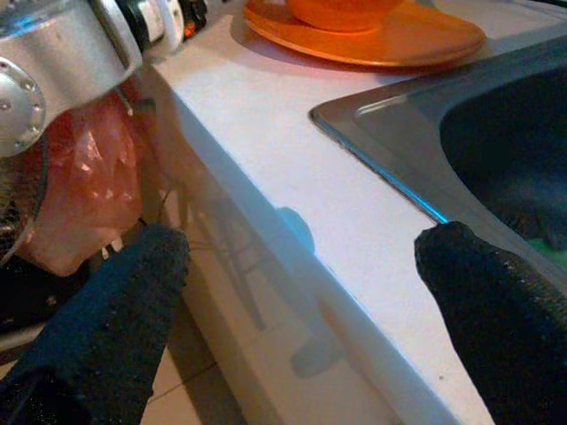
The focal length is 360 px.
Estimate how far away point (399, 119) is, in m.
0.24
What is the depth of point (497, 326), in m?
0.07
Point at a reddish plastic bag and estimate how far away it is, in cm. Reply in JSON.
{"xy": [91, 205], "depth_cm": 43.0}
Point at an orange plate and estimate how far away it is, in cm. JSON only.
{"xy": [396, 39], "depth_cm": 33.4}
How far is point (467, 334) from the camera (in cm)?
8.0
